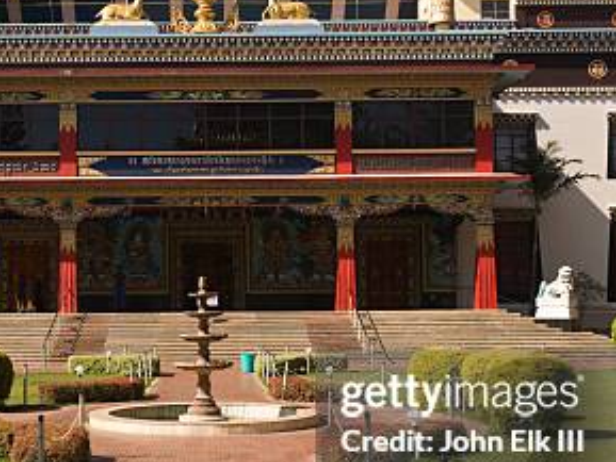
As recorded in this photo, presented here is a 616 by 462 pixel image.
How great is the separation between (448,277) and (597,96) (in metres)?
9.24

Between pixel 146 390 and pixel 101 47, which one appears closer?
pixel 146 390

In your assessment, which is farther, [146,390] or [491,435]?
[146,390]

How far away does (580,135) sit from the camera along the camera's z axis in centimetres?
4136

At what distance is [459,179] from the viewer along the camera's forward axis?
3524 cm

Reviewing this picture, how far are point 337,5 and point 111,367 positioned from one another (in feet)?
89.1

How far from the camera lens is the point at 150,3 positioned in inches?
1902

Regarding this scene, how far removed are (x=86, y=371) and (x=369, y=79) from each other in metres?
14.6

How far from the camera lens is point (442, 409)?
41.5 feet

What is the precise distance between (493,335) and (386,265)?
8.17m

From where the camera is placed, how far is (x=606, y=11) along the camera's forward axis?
4410 cm

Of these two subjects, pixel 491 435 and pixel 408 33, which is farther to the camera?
pixel 408 33

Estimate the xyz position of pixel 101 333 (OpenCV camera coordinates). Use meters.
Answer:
(-6.39, 3.17, 32.39)

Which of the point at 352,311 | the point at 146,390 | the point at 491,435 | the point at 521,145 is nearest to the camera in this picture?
the point at 491,435

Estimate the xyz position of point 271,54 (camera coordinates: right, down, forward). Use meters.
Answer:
(-1.23, -5.92, 35.89)

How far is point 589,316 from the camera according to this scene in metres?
40.4

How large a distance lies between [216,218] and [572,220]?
13455mm

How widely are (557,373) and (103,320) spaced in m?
22.9

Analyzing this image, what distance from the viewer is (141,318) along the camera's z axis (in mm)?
33215

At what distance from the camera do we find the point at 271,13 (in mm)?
39690

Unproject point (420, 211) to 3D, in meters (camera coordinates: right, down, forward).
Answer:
(4.06, -0.68, 39.21)

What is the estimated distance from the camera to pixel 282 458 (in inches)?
596

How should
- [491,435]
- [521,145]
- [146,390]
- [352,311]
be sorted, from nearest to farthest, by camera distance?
[491,435] → [146,390] → [352,311] → [521,145]
